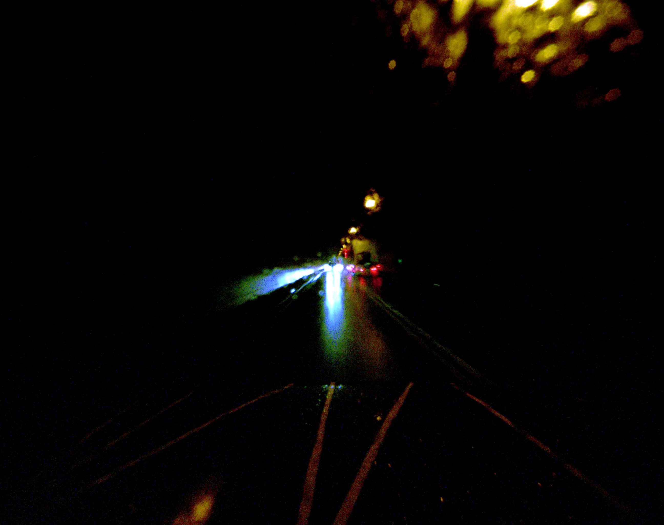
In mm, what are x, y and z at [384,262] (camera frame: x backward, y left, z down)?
(-21229, -4636, -227)

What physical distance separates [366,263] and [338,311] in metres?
12.3

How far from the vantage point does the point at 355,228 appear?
69.2 feet

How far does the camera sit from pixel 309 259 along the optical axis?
31452mm

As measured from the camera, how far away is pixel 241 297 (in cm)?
860

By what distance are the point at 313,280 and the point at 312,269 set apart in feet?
42.7

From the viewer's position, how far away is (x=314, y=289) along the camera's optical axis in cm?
1497

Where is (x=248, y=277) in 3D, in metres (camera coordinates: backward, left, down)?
(-9.69, 3.51, 0.53)

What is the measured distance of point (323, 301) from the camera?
10399 millimetres

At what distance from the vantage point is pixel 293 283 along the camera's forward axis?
1826 centimetres

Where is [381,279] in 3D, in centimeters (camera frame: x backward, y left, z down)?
(-2034, -418, 126)

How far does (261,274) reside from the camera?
11.5 metres

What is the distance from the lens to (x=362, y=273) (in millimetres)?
21019

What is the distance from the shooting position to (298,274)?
2220 cm
